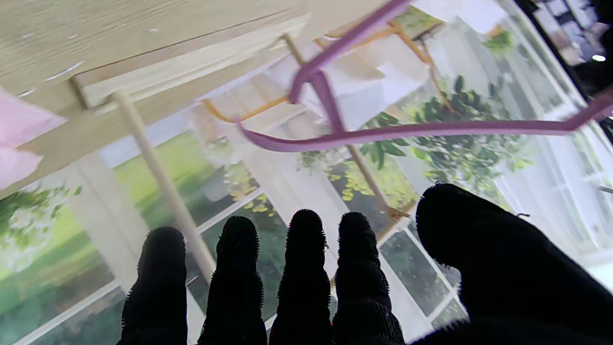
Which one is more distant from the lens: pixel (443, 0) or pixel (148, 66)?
Pixel (443, 0).

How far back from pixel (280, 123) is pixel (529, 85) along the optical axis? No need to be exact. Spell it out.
Fifteen centimetres.

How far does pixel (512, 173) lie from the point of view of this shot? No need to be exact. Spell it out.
Seventy-eight centimetres.

